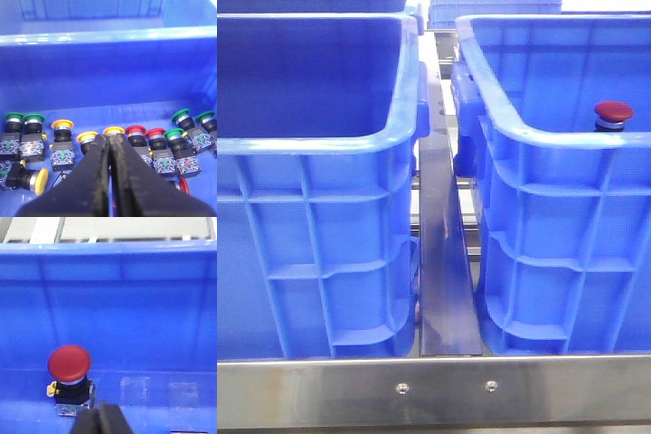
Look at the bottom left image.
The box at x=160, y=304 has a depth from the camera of 342 mm.
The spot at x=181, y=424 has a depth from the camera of 370 mm.
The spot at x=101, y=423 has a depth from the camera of 101 mm.
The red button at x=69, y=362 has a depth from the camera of 337 mm.
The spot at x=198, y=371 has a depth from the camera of 402 mm.
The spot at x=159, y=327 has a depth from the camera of 362 mm.
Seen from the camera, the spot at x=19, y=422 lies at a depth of 383 mm.
